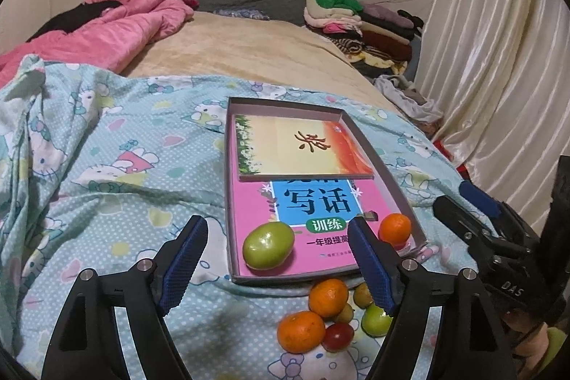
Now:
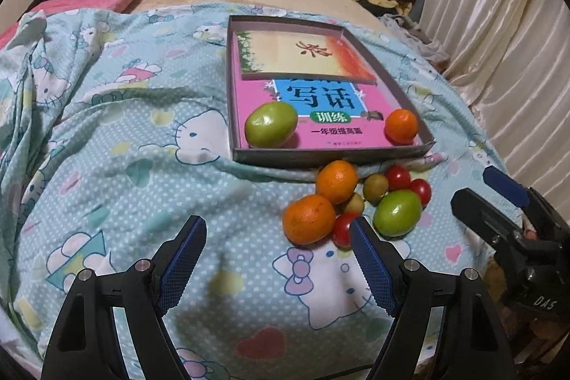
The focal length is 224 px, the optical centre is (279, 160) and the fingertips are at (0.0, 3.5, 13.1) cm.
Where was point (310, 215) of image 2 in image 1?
[302, 335]
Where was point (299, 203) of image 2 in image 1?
[293, 320]
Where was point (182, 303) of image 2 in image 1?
out of view
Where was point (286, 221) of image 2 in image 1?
[280, 335]
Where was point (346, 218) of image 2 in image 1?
[335, 328]
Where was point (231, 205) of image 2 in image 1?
[230, 323]
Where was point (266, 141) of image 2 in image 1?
[263, 264]
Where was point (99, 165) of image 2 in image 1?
[99, 262]
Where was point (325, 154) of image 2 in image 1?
[318, 274]
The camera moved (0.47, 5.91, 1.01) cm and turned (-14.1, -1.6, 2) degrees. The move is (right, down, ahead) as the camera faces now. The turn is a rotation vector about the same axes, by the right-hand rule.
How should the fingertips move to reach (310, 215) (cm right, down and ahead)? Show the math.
Same point in image 1: (302, 335)
Lens distortion: too large to triangulate
Estimated depth ≈ 15.3 cm
Right of the camera ≈ 2.2 cm
Down from the camera ≈ 3.9 cm
From the fingertips = (right, down, depth) - fingertips = (2.2, 3.9, 15.3) - (0.0, 3.5, 13.1) = (2.2, 0.4, 2.2) cm
Is that point where the fingertips would close? no
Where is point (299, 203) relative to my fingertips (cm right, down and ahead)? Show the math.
Same point in image 1: (293, 320)
Lens distortion: too large to triangulate
Estimated depth ≈ 16.2 cm
Right of the camera = (x - centre x) * depth / focal length = (299 - 279) * 16.2 / 224 = 1.4 cm
Down from the camera = (y - centre y) * depth / focal length = (203 - 160) * 16.2 / 224 = 3.1 cm
From the fingertips = (right, down, depth) - fingertips = (1.4, 3.1, 16.2) - (0.0, 3.5, 13.1) = (1.4, -0.4, 3.1) cm
Is that point where the fingertips would close? no
